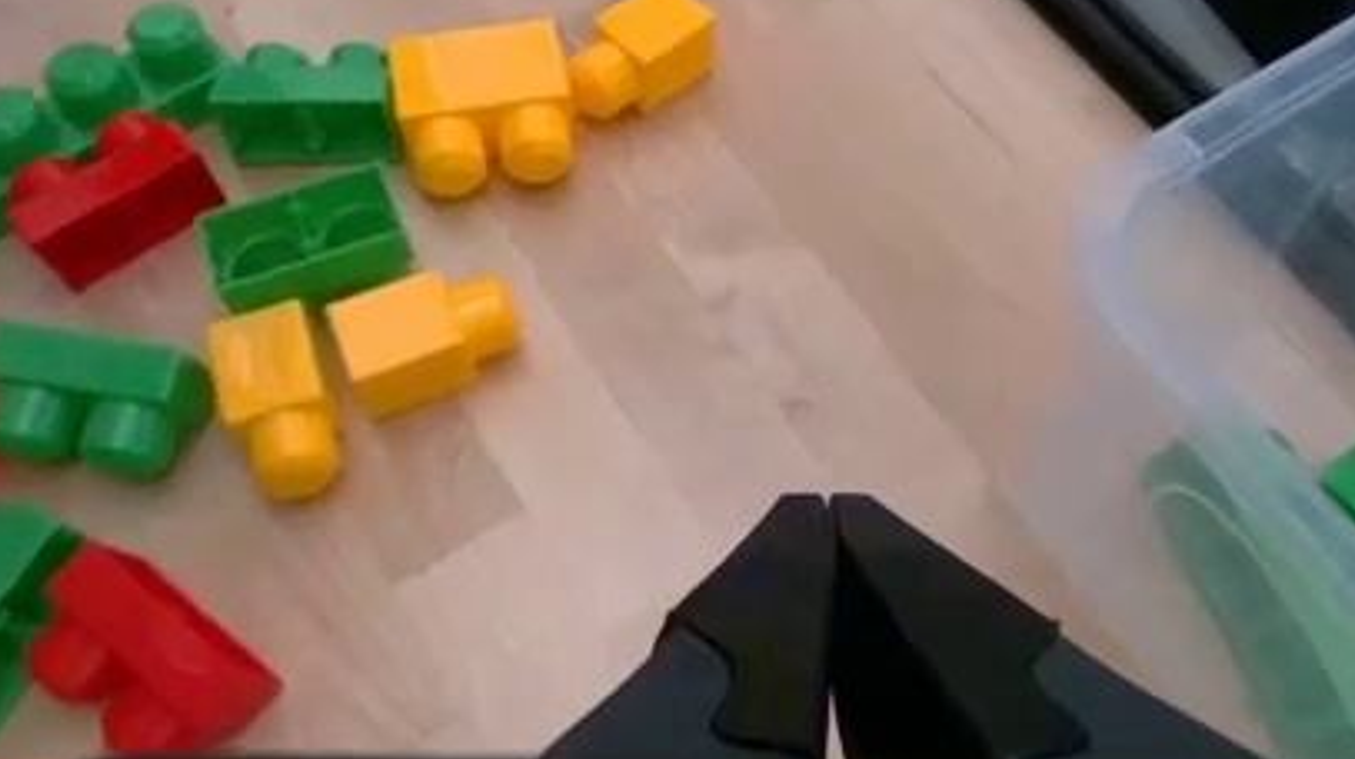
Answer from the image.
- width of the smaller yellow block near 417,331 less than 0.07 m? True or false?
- true
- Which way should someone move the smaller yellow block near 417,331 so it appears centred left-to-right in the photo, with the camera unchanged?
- right
